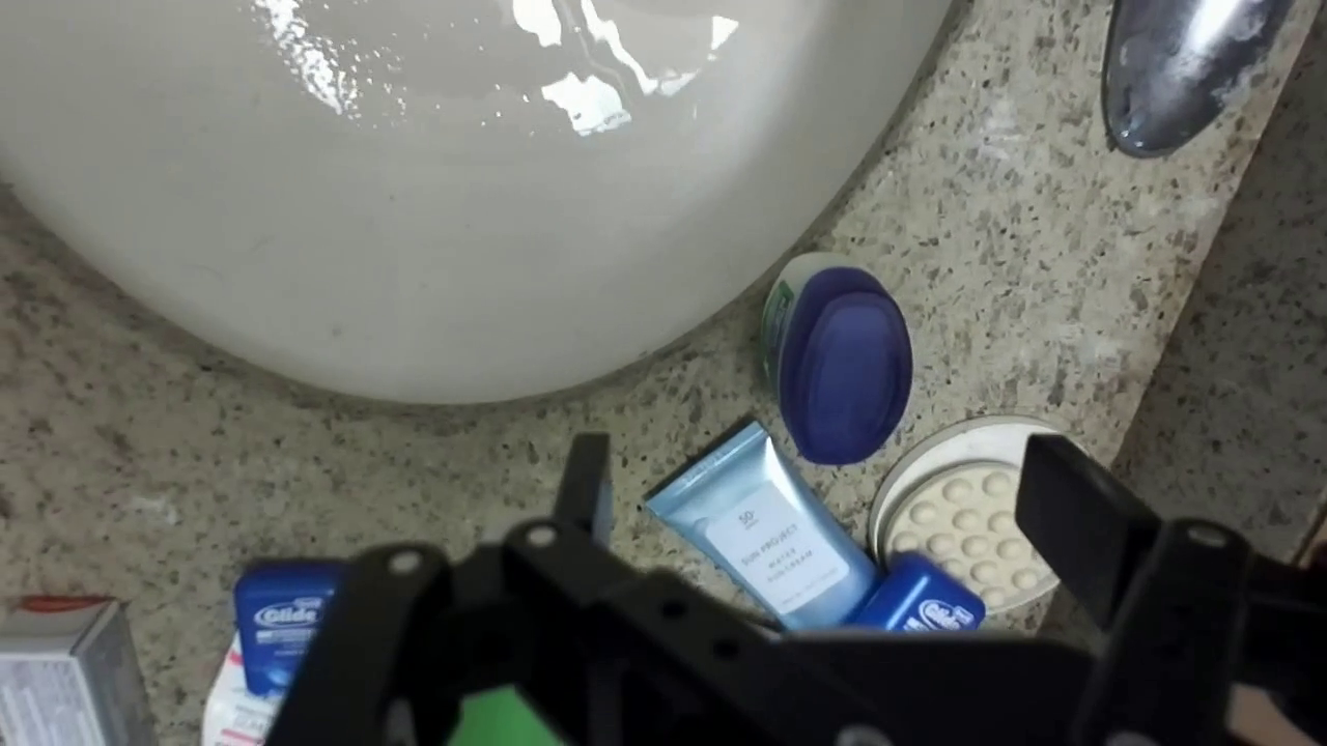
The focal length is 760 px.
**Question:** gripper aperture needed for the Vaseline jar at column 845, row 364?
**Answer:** 0.040 m

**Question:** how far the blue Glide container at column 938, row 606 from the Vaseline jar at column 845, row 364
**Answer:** 0.119 m

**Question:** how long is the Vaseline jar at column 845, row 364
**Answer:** 0.062 m

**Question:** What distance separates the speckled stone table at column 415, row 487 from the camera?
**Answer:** 0.276 m

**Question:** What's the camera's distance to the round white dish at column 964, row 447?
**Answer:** 0.269 m

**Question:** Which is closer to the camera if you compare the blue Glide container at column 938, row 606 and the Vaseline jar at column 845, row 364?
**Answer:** the Vaseline jar

